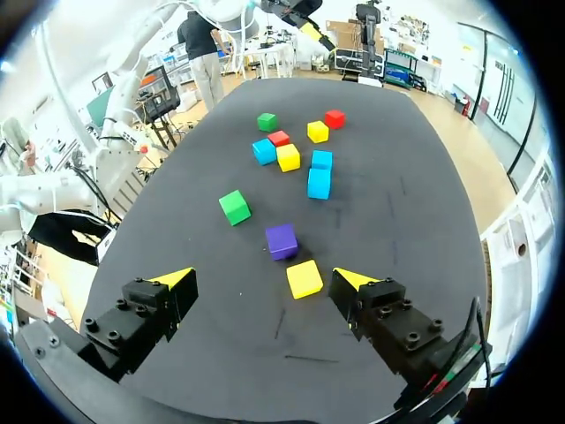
does the spot at pixel (365,270) sit closer to the lens than the spot at pixel (350,185) does
yes
Depth ordering question: the spot at pixel (182,101) in front of the spot at pixel (376,84) relative to the camera?
no
Judging by depth only, is the spot at pixel (313,177) nearer to the viewer than the spot at pixel (289,277)?
no
Give me the range from the camera to the spot at pixel (223,205). (in m)
0.238 metres
